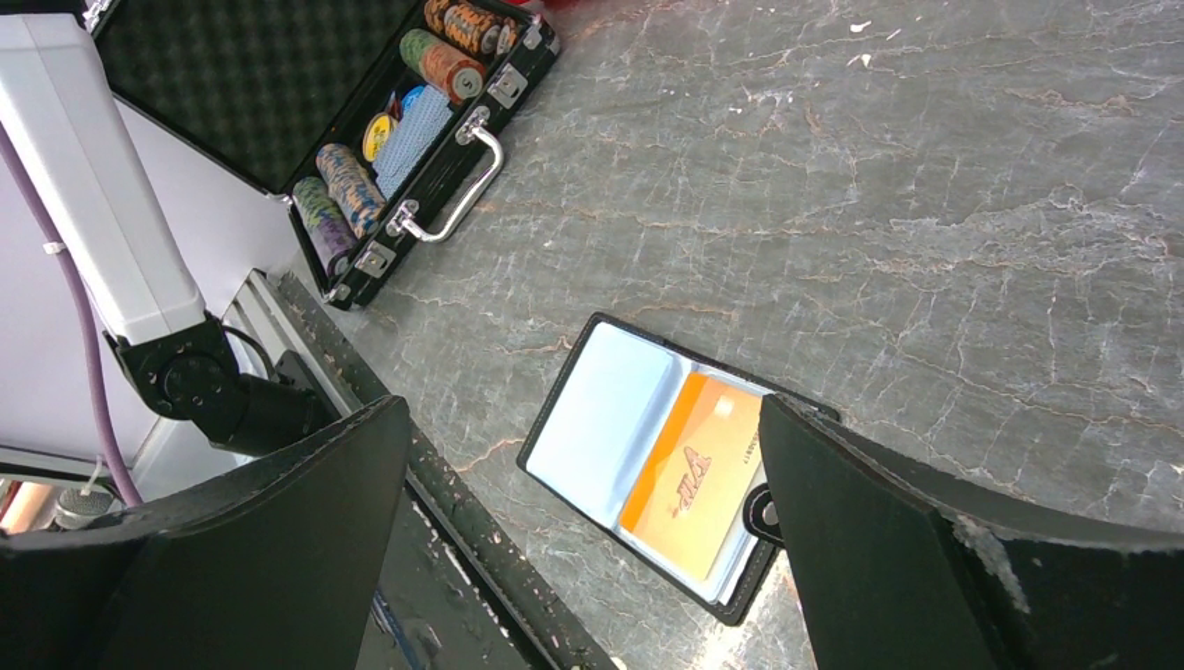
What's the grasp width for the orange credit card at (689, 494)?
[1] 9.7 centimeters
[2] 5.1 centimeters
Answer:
2
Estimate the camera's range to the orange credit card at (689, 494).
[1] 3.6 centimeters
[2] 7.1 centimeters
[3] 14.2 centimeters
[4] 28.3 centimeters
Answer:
4
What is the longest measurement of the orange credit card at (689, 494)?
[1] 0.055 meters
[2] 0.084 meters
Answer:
2
